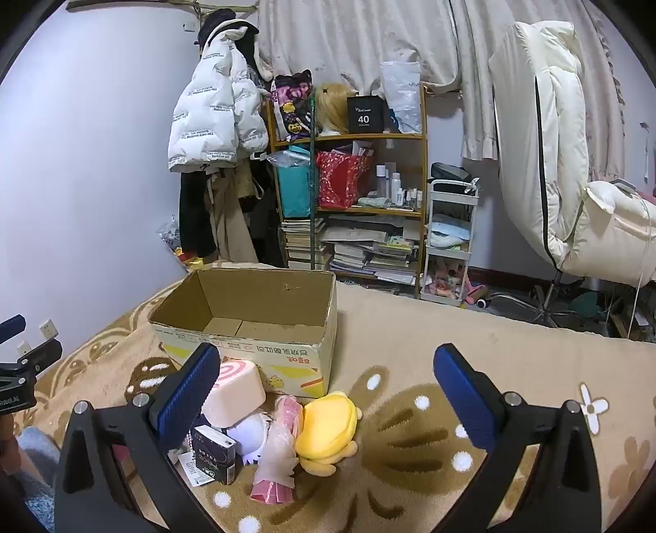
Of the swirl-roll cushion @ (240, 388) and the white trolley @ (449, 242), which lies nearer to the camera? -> The closer one is the swirl-roll cushion.
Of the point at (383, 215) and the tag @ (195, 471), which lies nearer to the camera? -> The closer one is the tag @ (195, 471).
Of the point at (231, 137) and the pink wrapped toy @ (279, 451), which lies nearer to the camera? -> The closer one is the pink wrapped toy @ (279, 451).
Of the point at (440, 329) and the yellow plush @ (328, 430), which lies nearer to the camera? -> The closer one is the yellow plush @ (328, 430).
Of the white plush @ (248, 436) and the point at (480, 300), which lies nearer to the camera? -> The closer one is the white plush @ (248, 436).
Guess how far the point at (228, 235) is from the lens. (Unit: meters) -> About 1.243 meters from the camera.
